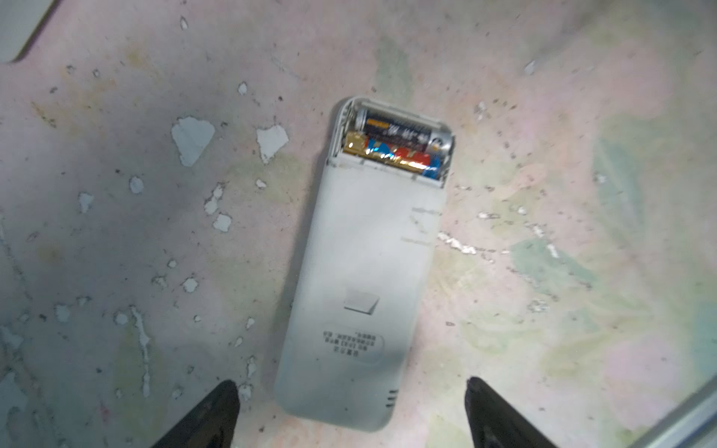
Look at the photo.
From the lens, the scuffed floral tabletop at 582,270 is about 128 mm away.
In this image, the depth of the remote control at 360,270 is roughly 105 mm.
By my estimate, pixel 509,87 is 121 mm from the camera.
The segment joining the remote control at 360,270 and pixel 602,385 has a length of 143 mm.
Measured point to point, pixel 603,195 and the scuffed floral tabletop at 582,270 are 37 mm apart.
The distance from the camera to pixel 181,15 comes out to 112 mm.
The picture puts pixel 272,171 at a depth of 117 mm.
